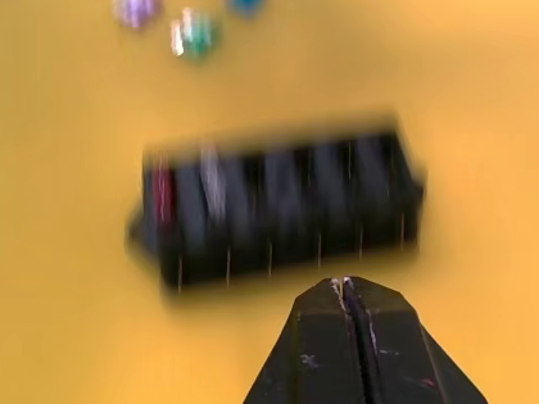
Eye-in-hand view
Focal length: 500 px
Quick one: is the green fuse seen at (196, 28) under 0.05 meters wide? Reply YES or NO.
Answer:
YES.
